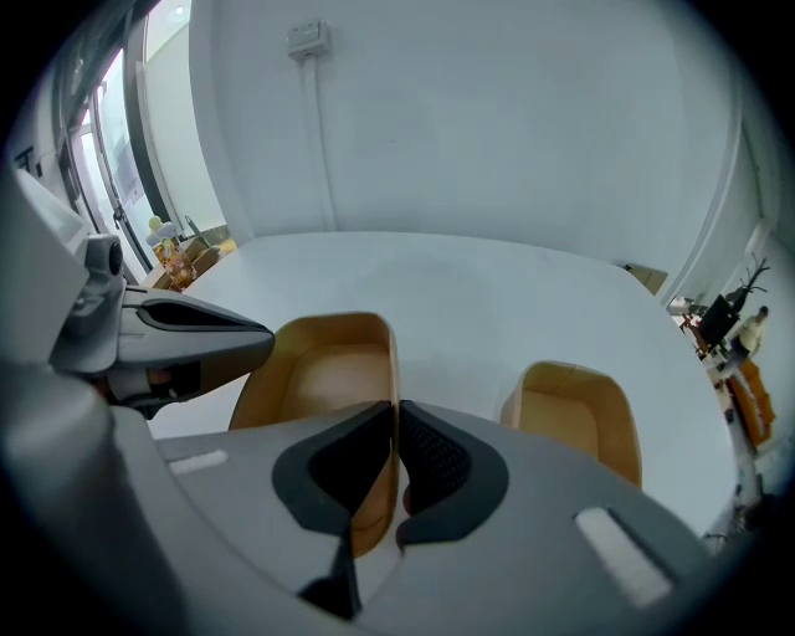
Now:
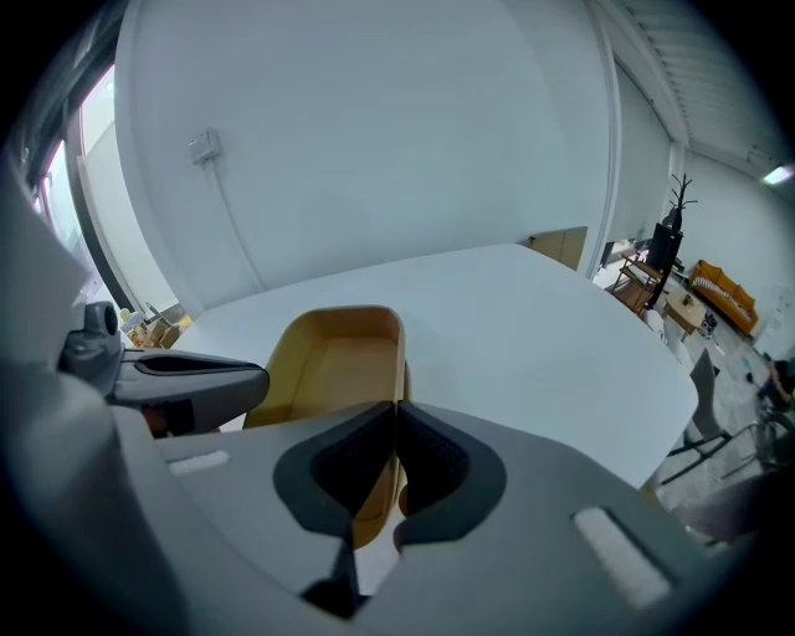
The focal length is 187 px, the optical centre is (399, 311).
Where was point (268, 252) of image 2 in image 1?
[358, 185]
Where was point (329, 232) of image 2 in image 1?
[443, 183]
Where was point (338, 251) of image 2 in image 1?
[444, 209]
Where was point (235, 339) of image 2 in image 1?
[299, 283]
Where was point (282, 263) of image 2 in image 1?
[370, 203]
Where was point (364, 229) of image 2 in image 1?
[484, 193]
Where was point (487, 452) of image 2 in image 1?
on the gripper
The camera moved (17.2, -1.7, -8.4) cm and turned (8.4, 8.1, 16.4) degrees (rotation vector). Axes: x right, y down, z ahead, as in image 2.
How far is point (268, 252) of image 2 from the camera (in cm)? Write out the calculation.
In image 1: (358, 185)
Lens distortion: too large to triangulate
Depth by eye ≈ 50.4 cm
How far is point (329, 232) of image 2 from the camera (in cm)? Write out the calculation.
In image 1: (443, 183)
Lens distortion: too large to triangulate
Depth by eye ≈ 52.0 cm
